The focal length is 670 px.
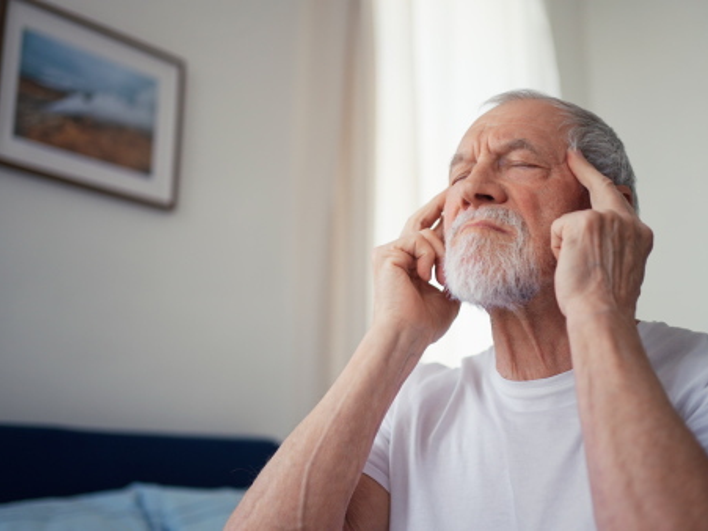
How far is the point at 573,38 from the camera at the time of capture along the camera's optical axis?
9.12ft

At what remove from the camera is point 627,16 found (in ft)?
8.70

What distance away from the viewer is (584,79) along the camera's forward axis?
2730mm

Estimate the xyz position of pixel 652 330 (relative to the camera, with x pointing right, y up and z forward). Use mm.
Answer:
(463, -101, 1010)

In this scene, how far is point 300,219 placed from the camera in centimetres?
253

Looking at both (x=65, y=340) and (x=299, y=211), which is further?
(x=299, y=211)

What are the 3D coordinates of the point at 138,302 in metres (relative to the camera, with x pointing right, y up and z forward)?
(-0.69, -0.12, 2.19)

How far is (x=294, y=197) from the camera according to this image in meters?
2.60

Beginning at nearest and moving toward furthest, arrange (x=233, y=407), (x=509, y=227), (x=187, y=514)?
(x=509, y=227)
(x=187, y=514)
(x=233, y=407)

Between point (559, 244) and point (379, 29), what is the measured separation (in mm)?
1825

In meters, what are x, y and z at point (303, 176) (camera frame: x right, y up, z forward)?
(-0.19, 0.34, 2.55)

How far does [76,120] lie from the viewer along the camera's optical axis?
84.8 inches

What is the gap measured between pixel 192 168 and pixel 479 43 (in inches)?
47.0

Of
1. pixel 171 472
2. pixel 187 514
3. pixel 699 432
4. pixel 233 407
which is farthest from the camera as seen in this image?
pixel 233 407

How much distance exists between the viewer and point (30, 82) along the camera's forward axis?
6.83ft

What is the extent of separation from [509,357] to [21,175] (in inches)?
63.0

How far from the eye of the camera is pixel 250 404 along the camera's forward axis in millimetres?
2369

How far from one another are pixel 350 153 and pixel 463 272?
5.16 feet

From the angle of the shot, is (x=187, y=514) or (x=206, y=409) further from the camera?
(x=206, y=409)

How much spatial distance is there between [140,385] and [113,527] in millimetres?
750

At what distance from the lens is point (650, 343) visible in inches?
38.8

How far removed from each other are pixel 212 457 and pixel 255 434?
30 centimetres

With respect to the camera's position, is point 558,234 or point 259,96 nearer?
point 558,234
